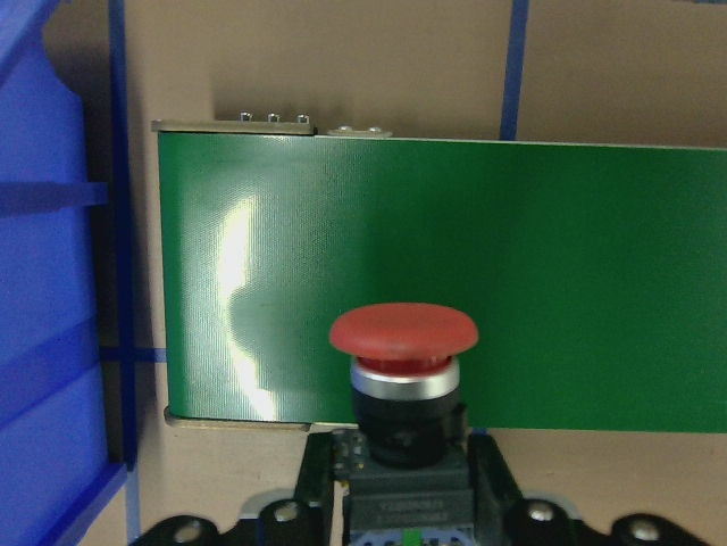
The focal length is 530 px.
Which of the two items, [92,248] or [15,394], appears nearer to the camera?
[15,394]

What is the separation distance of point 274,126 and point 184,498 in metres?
0.271

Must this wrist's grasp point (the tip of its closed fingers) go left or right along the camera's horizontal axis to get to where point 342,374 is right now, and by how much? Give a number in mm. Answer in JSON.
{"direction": "left", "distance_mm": 25}

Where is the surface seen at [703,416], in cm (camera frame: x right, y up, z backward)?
(18.2, -7.7, -28.4)

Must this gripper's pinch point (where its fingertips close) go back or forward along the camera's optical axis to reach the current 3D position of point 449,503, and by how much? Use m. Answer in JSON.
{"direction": "back", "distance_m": 0.036}

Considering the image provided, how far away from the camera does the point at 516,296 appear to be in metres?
0.275

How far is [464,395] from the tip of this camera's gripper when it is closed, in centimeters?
13.0

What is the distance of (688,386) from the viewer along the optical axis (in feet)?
0.924

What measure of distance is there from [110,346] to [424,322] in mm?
279

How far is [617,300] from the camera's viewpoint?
0.901ft

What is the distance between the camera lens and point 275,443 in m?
0.365

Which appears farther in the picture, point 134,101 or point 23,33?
point 134,101

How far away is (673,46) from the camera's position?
1.032 ft

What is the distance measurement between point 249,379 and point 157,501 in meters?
0.162

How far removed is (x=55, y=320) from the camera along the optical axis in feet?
0.972

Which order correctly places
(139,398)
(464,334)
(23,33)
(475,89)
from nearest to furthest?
(464,334)
(23,33)
(475,89)
(139,398)

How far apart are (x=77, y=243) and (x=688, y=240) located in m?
0.341

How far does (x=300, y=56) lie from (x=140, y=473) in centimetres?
30.0

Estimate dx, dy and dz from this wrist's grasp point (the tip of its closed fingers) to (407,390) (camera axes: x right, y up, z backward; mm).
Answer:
(-2, 28, 25)

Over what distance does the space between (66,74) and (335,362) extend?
24.0 cm

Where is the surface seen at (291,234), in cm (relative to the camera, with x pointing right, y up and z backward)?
(-3.8, 2.1, -26.9)

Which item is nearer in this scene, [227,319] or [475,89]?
[227,319]

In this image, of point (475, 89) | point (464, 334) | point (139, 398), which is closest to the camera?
point (464, 334)

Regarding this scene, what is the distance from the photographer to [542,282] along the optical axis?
10.76 inches

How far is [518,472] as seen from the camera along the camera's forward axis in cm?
36.7

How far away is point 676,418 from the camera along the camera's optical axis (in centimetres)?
28.4

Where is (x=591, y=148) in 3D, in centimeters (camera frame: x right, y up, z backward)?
(11.1, 6.3, -26.0)
